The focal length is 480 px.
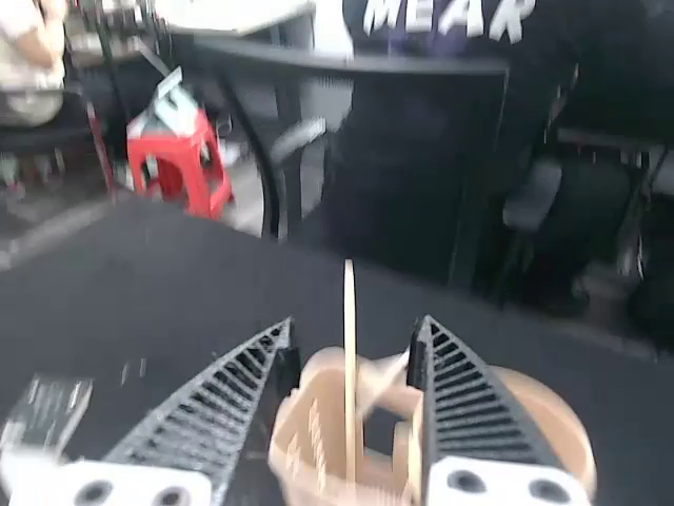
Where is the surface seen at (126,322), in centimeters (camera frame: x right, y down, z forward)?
(-22.5, 8.3, 52.8)

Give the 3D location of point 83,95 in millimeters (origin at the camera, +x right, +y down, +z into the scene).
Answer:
(-1037, -633, 2016)

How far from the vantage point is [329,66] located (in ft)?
2.112

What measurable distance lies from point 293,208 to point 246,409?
0.819m

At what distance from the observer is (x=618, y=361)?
1.436 ft

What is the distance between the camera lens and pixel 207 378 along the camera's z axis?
0.331ft

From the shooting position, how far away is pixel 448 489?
2.83 inches

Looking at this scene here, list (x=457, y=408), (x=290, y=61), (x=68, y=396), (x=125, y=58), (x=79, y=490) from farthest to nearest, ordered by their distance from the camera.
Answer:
(x=125, y=58), (x=290, y=61), (x=68, y=396), (x=457, y=408), (x=79, y=490)

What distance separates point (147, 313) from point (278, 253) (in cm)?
16.6

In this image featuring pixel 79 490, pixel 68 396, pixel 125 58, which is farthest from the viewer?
pixel 125 58

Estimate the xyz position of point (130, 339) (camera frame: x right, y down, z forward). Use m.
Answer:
(-0.212, 0.099, 0.507)

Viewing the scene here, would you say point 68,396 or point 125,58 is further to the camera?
point 125,58

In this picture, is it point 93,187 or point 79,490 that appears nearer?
point 79,490

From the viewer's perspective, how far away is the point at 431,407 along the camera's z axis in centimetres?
9.2

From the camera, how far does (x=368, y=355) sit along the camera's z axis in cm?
46.3

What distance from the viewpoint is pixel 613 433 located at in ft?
1.267

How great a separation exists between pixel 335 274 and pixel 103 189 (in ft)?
6.121

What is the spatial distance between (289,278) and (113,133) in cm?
194.1

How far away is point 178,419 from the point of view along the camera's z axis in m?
0.090

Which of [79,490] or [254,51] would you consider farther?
[254,51]

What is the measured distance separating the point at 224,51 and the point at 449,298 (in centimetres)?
48.6

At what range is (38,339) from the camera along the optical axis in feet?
1.703

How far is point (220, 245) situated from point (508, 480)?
0.576 metres
